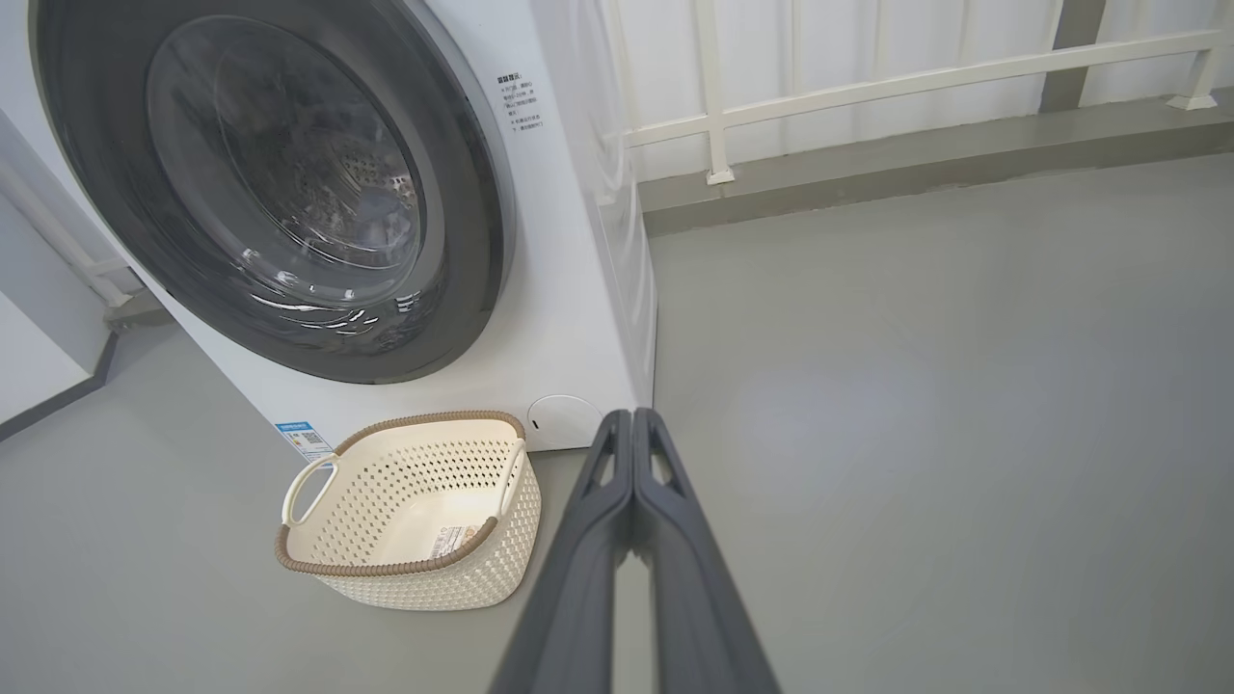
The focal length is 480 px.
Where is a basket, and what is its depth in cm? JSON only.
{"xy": [413, 533], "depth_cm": 63.5}
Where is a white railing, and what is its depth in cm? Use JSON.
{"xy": [1005, 68], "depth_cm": 100.3}
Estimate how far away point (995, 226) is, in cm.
90.0
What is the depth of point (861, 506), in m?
0.516
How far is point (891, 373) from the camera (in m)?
0.663
